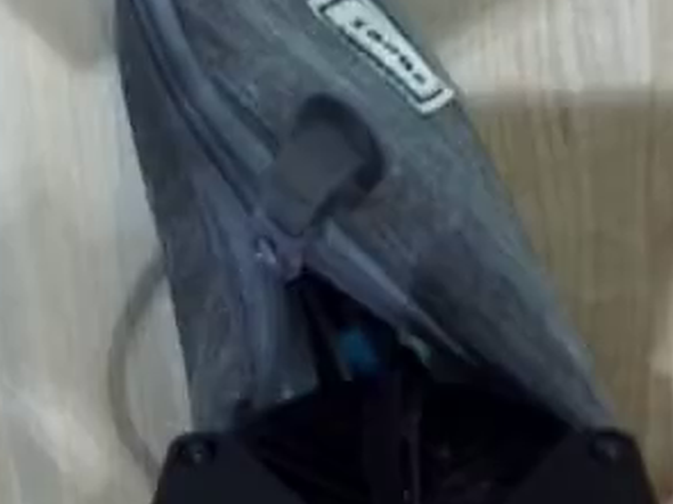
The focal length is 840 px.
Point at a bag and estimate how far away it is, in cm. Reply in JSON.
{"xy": [322, 176], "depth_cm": 16.8}
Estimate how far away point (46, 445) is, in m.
0.28
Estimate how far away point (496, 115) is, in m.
0.23
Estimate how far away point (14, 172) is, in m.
0.26
